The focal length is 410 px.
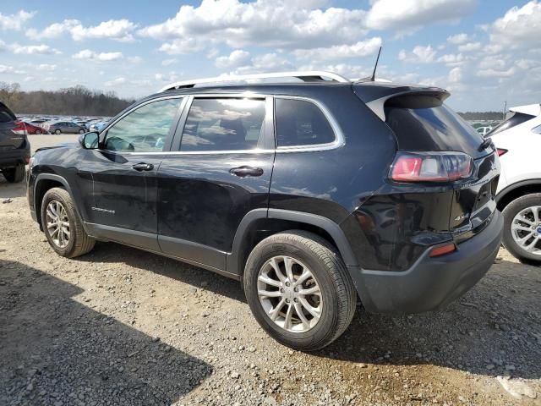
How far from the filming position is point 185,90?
361 centimetres

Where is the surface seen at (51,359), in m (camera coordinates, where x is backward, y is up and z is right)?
(-2.72, -1.02, -1.44)

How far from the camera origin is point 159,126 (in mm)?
3662

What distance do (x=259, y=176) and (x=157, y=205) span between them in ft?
3.59

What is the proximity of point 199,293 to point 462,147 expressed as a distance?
244 centimetres

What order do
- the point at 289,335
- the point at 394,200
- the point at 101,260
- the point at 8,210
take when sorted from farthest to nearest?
the point at 8,210 → the point at 101,260 → the point at 289,335 → the point at 394,200

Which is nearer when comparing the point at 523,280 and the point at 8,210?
the point at 523,280

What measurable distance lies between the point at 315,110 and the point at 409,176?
31.5 inches

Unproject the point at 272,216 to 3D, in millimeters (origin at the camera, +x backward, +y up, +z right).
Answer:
(-2812, -89, 14)

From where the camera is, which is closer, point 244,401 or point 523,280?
point 244,401

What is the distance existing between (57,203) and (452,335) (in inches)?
155

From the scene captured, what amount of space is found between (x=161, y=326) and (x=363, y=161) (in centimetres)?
195

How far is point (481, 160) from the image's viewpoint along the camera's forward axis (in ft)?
9.04

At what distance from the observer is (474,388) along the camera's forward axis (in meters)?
2.51

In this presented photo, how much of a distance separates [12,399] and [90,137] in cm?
245

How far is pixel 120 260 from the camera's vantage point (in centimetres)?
445

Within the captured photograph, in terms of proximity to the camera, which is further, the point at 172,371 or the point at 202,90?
the point at 202,90

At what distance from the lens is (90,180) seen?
4.01 m

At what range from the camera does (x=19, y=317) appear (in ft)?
10.6

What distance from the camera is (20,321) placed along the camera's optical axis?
318 cm

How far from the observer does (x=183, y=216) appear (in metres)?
3.32

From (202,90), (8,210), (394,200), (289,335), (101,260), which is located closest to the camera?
(394,200)

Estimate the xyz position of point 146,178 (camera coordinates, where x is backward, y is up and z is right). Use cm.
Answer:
(-352, 20, -105)
